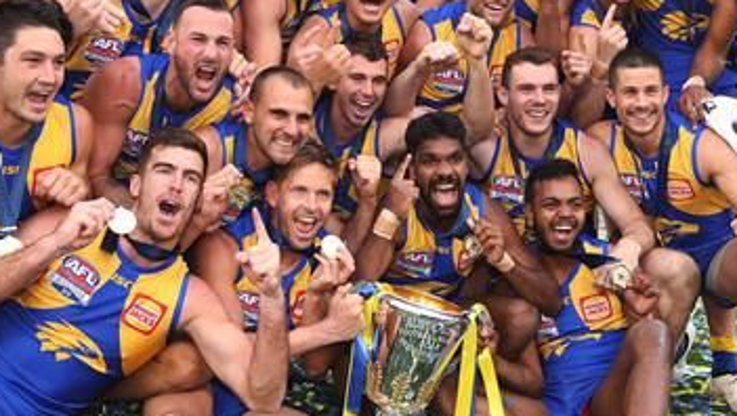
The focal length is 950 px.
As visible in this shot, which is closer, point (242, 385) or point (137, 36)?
point (242, 385)

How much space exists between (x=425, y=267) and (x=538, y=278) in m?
0.55

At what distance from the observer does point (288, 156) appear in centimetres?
441

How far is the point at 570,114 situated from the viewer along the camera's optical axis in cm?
533

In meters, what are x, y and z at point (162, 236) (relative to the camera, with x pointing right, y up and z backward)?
(-0.80, -0.11, -3.67)

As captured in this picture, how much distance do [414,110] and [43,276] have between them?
7.42ft

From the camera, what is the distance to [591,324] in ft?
14.6

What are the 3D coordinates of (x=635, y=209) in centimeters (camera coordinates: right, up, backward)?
(129, -1, -460)

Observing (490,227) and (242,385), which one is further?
(490,227)

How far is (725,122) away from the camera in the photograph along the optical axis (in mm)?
4464

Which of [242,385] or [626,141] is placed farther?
[626,141]

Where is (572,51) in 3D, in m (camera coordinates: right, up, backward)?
(1.09, 0.84, -5.10)

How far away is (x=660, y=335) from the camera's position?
3988 millimetres

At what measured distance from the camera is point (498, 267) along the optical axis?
14.2 feet

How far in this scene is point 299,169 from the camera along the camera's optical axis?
4203mm

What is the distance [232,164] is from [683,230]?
2228mm

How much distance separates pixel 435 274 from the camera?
15.1 ft

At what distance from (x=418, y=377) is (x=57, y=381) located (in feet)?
4.78

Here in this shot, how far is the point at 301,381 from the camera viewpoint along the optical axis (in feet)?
17.5

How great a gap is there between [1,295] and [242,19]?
243 centimetres

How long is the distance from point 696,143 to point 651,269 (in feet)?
2.07
